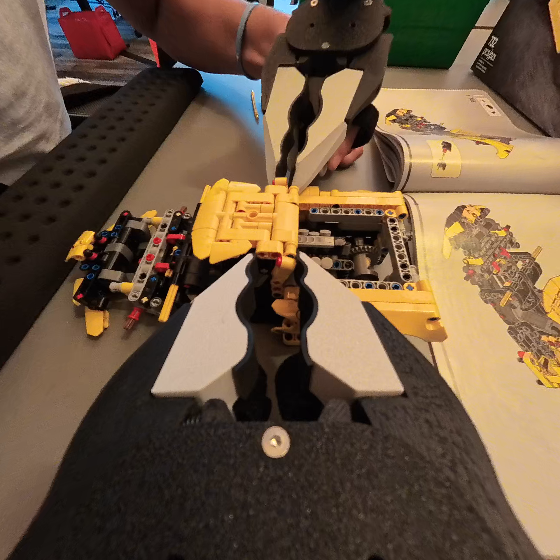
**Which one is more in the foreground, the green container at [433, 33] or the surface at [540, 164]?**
The surface at [540, 164]

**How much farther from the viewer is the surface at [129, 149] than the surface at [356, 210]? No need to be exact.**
Around 9 cm

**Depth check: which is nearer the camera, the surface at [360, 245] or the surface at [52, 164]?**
The surface at [360, 245]

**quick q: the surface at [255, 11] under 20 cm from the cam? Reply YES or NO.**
NO

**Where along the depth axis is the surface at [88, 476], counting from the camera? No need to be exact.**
Around 5 cm

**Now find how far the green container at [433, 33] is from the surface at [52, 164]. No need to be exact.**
Around 58 cm

